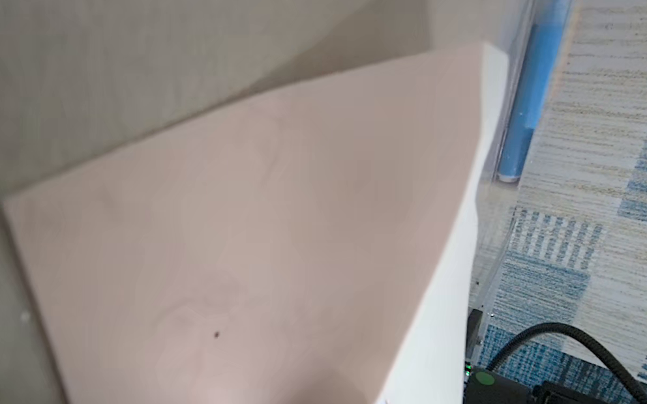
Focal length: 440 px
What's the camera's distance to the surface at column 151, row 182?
0.054 metres
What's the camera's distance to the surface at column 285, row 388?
0.095 metres
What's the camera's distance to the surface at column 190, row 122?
0.059 metres
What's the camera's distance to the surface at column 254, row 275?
0.077 metres
